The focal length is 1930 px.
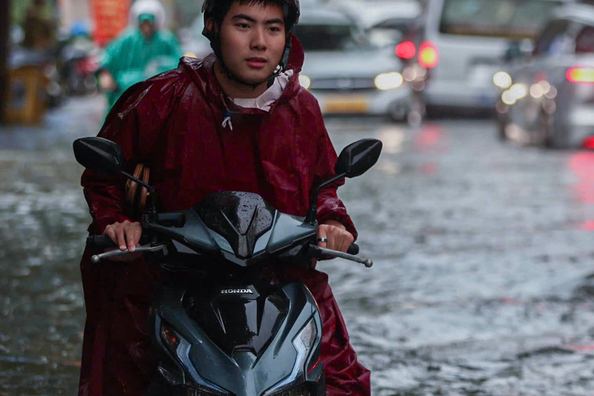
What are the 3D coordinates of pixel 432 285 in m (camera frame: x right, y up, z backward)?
(0.74, -0.47, -10.45)

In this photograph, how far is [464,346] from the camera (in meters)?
8.55

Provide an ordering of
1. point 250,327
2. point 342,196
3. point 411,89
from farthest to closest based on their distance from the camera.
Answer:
point 411,89, point 342,196, point 250,327

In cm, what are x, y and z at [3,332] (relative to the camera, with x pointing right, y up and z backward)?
(-131, -60, -867)

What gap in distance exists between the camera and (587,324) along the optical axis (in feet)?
30.0

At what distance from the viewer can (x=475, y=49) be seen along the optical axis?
26.7m

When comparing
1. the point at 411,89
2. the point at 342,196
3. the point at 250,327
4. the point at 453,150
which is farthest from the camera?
the point at 411,89

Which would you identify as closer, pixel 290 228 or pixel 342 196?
pixel 290 228

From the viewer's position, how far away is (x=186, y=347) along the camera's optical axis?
492cm

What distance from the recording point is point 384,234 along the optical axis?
1290cm

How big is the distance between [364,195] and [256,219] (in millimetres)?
10868

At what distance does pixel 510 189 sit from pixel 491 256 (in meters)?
4.72

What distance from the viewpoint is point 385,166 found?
18839 mm

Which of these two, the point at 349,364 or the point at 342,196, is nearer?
the point at 349,364

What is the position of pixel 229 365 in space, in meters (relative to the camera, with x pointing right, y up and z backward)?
(-0.17, -0.42, -4.84)

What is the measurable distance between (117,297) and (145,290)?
84 millimetres

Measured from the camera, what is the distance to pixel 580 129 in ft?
66.4

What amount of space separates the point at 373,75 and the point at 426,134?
1.49 meters

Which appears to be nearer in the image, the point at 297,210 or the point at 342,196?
the point at 297,210

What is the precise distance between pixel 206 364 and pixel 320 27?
21.6 meters

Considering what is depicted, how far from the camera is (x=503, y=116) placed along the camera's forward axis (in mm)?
23730

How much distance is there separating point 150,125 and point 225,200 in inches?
17.5

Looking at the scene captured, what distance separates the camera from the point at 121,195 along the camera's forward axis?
17.6 ft
